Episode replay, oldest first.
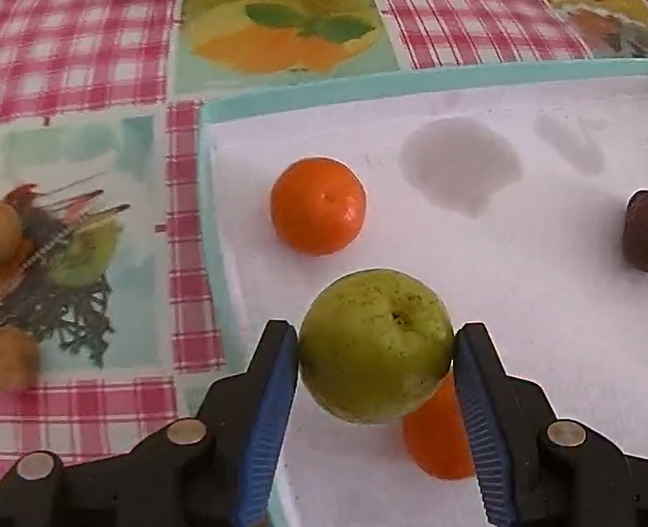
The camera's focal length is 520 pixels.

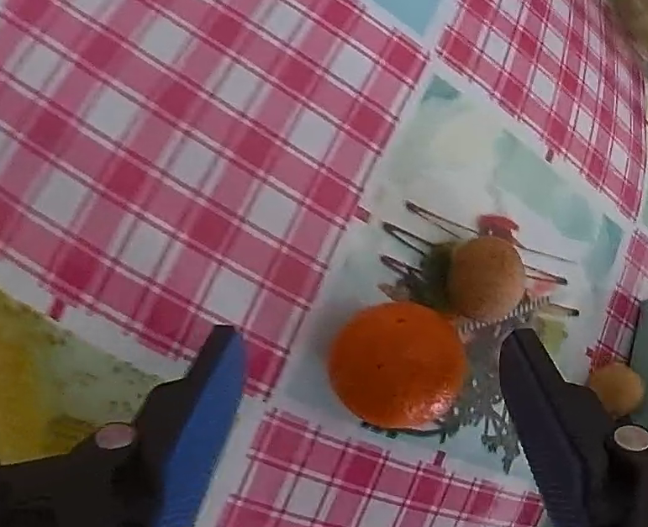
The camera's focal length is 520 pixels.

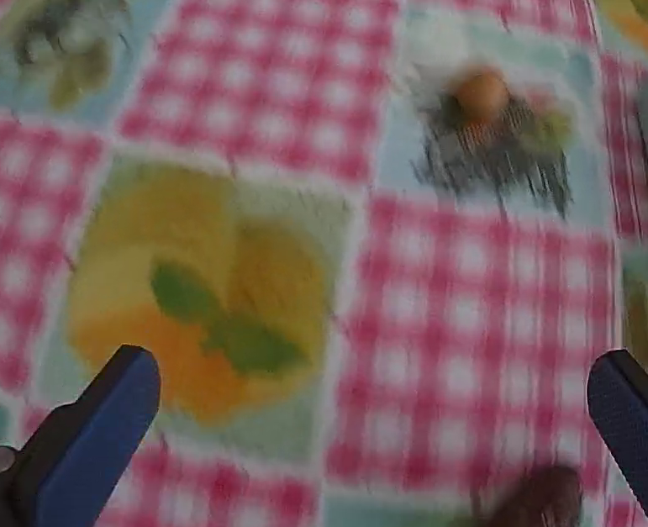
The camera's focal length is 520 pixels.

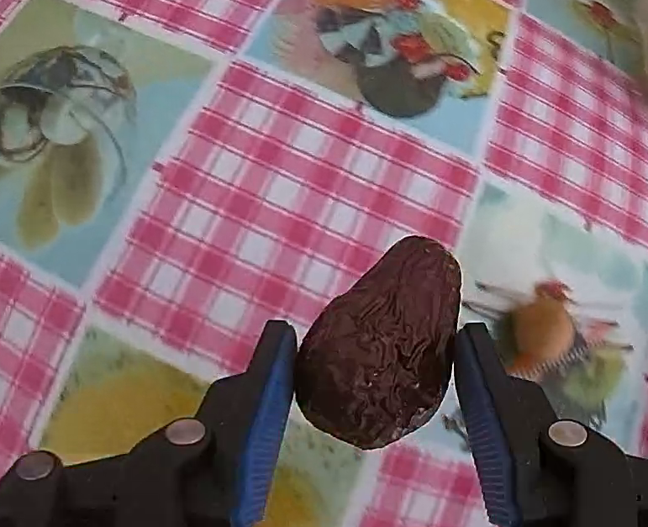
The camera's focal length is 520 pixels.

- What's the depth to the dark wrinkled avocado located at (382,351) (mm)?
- 110 mm
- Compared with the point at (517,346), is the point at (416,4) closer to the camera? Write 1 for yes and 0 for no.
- 0
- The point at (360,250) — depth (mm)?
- 206 mm
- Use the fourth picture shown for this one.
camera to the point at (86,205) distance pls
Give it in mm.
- 190 mm
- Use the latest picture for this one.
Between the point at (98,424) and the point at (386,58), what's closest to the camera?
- the point at (98,424)
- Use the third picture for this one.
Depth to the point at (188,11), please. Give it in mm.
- 250 mm
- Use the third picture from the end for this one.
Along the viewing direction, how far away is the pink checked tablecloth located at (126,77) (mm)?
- 126 mm
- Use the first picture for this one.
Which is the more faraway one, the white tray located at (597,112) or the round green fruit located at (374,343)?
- the white tray
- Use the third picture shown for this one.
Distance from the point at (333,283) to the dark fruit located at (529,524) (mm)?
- 120 mm
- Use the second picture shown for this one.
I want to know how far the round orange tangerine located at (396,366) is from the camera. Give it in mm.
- 122 mm
